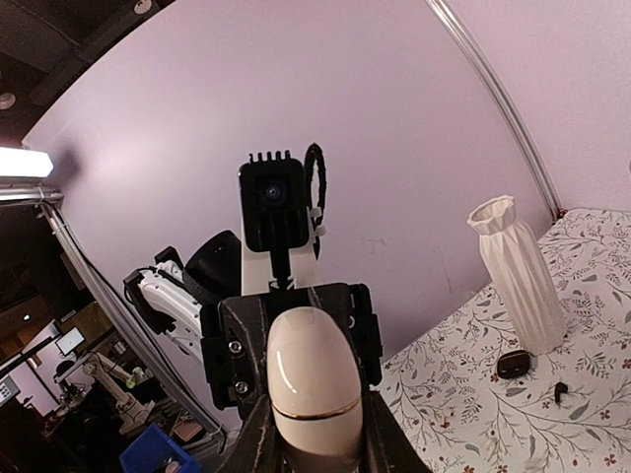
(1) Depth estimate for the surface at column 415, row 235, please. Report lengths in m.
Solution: Around 0.715 metres.
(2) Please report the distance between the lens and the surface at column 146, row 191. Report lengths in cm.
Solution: It's about 65.5 centimetres away.
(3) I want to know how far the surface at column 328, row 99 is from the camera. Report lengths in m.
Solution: Looks like 0.664 metres.
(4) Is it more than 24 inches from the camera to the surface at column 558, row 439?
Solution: Nope.
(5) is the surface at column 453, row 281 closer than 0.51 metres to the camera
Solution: Nope.
